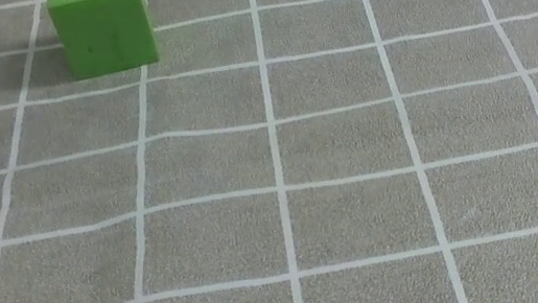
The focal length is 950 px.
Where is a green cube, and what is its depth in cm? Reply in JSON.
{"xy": [101, 26], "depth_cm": 38.3}
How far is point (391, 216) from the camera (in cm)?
31.4
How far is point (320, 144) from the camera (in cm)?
34.6
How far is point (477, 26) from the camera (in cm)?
39.2
